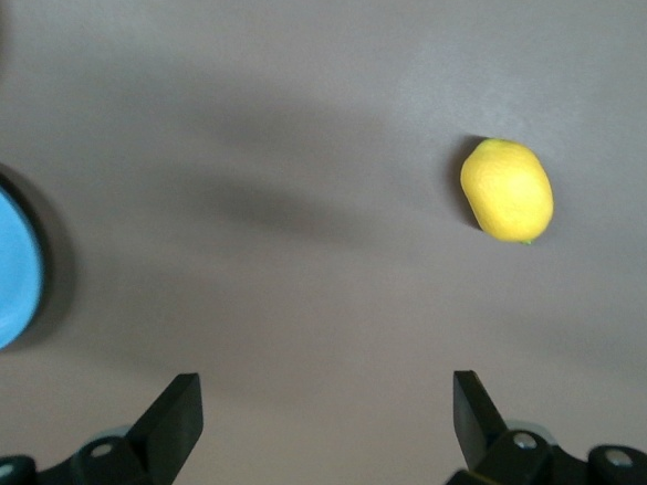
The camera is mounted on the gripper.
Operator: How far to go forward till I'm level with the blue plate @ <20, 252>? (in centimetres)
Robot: About 23 centimetres.
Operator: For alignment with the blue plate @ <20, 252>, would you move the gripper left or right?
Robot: Left.
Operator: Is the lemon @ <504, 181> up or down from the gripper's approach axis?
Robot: Up.
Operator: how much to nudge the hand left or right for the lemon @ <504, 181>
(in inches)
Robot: 5 inches to the right.
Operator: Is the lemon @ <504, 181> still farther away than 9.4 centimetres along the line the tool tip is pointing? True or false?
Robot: True.
